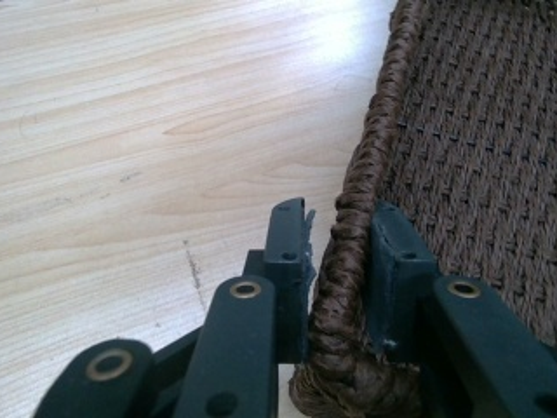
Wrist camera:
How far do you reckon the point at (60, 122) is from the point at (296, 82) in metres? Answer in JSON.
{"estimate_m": 0.16}

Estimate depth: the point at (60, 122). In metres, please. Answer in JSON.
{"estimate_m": 0.25}

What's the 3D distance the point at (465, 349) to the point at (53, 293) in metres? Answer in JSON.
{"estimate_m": 0.20}

